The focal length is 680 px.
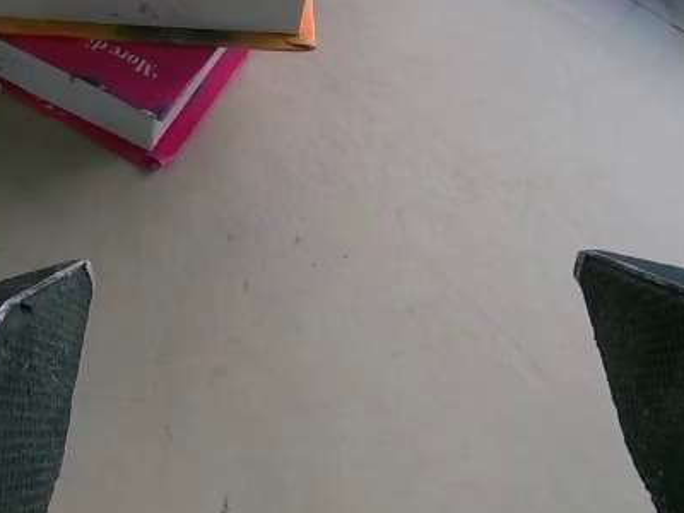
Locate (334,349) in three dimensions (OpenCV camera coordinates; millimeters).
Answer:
(-2, 23, 170)

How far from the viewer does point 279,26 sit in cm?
17.6

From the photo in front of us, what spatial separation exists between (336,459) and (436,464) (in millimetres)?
24

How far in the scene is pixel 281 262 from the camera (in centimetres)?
17.6

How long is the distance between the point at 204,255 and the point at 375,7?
116mm

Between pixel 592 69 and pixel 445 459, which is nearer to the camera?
pixel 445 459

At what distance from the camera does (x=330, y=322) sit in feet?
0.569

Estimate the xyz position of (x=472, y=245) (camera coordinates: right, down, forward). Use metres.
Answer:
(0.037, -0.003, 0.196)

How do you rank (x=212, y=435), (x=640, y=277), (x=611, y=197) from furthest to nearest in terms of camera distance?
(x=611, y=197) > (x=212, y=435) > (x=640, y=277)

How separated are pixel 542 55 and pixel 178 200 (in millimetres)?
150

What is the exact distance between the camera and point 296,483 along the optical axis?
0.502 ft

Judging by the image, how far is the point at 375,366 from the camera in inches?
6.74

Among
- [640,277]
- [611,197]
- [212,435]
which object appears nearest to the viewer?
[640,277]

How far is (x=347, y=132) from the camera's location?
200 millimetres

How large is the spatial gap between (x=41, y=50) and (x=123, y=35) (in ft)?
0.074

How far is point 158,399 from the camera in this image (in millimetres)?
152

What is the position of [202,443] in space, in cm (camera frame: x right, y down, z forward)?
(-3.1, 4.2, 15.1)

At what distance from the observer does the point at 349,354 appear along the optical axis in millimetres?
171

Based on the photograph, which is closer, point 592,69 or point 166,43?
point 166,43

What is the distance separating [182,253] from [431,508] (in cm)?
8.5

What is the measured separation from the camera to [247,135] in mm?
188

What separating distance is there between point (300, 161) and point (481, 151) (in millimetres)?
61
